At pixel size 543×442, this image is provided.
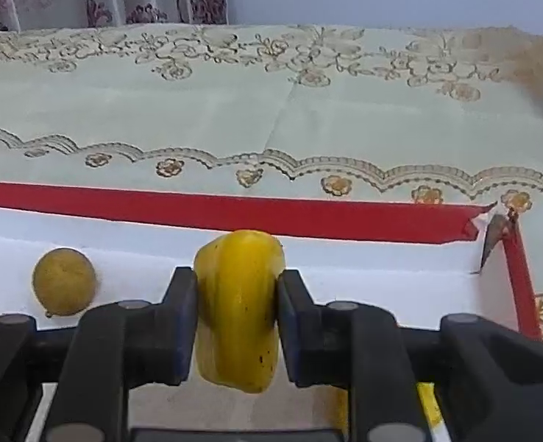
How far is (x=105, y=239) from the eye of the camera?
0.27 metres

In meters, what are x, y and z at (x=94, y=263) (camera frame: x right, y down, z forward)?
(-0.087, 0.022, 0.263)

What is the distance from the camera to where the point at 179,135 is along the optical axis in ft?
1.21

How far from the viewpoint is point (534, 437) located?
57 millimetres

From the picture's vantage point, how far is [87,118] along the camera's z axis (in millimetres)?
393

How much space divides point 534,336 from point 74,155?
298 millimetres

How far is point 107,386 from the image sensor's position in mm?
71

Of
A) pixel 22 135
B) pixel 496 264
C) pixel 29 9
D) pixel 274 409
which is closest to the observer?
pixel 274 409

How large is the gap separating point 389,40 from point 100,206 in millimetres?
344

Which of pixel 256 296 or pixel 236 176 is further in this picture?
pixel 236 176

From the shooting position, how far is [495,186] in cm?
30.1

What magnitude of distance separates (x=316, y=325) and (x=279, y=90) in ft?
1.08

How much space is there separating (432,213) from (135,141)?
21.6 cm

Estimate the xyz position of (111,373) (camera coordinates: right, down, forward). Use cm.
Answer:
(-2.2, 2.2, 7.4)

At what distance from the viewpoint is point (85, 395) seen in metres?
0.07

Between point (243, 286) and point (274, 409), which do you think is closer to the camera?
point (243, 286)

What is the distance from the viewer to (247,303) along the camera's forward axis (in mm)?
126
